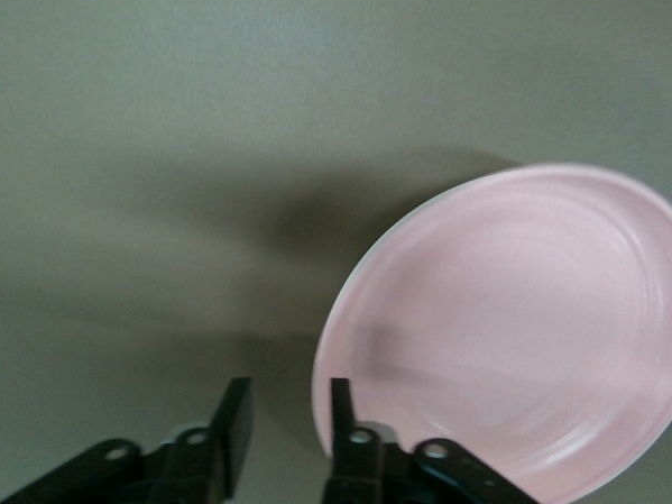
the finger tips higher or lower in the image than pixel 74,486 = Higher.
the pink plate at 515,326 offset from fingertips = 11.3 centimetres to the right, then 1.2 centimetres up, then 6.2 centimetres forward.
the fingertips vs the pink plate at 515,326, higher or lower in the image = Lower.
